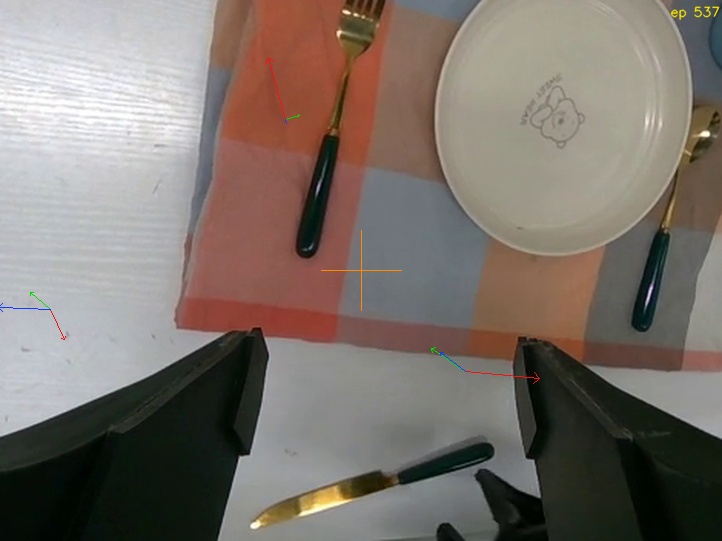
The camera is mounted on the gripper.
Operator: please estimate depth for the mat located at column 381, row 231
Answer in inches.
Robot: 16.6 in
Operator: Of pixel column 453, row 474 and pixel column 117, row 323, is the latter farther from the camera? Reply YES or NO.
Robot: NO
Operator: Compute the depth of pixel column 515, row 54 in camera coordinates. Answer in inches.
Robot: 16.0 in
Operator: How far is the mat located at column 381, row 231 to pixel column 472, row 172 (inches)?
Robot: 3.0 in
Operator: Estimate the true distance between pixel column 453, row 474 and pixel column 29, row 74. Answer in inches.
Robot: 16.0 in
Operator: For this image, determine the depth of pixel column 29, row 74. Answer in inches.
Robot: 14.1 in
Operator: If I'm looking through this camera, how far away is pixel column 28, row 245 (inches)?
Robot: 15.0 in
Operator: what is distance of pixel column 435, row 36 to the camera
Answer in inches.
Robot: 15.4 in
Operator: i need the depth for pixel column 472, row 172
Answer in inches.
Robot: 16.7 in
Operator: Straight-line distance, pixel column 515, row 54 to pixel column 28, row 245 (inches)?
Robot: 13.2 in
